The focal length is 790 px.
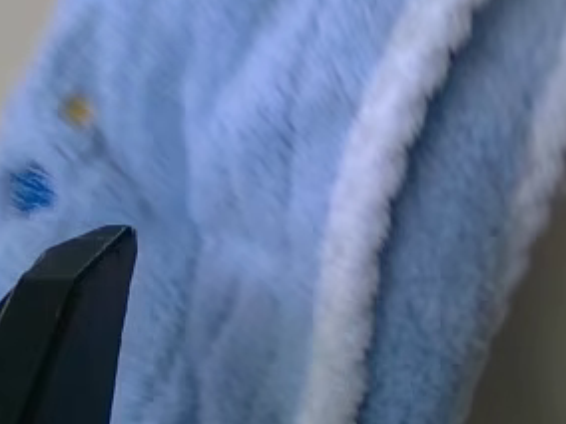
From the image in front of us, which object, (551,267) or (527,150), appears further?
(551,267)

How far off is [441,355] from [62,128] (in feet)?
0.30

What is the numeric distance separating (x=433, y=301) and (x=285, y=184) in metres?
0.03

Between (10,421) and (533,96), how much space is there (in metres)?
0.09

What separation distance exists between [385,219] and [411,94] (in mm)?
19

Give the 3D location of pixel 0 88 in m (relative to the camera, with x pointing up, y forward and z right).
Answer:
(0.036, 0.228, -0.081)

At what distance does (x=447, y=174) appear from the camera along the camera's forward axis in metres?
0.12

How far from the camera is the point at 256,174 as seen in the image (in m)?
0.13

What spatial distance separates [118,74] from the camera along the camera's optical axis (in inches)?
6.20

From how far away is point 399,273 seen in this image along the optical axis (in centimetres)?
11.8

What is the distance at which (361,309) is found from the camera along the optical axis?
0.12m

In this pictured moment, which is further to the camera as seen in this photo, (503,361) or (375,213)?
(503,361)

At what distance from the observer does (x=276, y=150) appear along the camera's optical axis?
129 millimetres

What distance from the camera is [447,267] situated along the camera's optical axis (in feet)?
0.39

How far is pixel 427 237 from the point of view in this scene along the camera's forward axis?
0.386ft

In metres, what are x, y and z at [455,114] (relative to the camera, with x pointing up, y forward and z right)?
(0.015, 0.119, 0.026)

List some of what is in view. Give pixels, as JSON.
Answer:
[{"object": "fluffy terry-cloth rag", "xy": [333, 227]}]

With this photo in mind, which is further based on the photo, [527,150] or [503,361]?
[503,361]
